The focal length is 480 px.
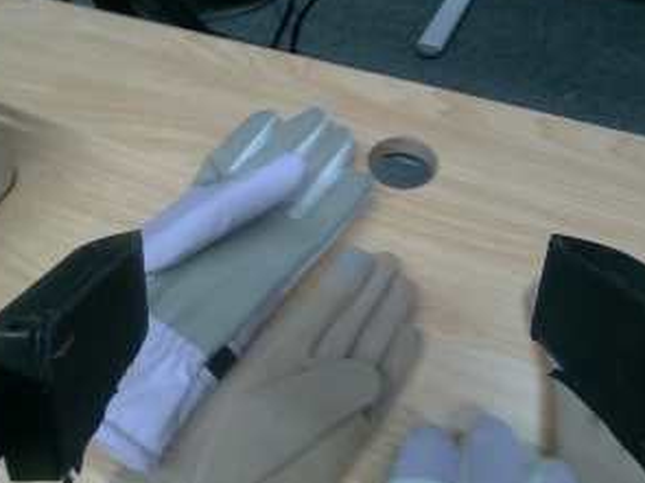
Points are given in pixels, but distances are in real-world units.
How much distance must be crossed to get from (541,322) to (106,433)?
207mm

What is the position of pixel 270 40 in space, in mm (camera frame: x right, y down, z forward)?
(-157, -598, 1392)

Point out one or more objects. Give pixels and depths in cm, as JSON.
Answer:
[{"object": "tan glove", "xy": [311, 390], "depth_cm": 24.3}]

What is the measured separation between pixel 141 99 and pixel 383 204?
22.6 centimetres

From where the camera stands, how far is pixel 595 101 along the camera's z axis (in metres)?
1.221

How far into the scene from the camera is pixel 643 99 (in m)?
1.220

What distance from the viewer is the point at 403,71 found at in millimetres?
1295

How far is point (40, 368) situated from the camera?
2.30 inches

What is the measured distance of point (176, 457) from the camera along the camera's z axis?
23.7 cm

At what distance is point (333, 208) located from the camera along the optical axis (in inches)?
11.70

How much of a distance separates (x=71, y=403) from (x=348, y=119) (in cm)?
33.3

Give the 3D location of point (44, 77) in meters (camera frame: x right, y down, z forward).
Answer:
(-0.250, -0.148, 0.407)

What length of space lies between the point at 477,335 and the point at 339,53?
1.213 metres

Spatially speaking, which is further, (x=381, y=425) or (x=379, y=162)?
(x=379, y=162)

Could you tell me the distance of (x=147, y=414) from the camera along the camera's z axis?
0.224 metres

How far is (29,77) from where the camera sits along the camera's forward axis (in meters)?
0.408

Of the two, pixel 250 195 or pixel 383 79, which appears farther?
pixel 383 79

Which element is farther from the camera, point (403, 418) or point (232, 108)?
point (232, 108)
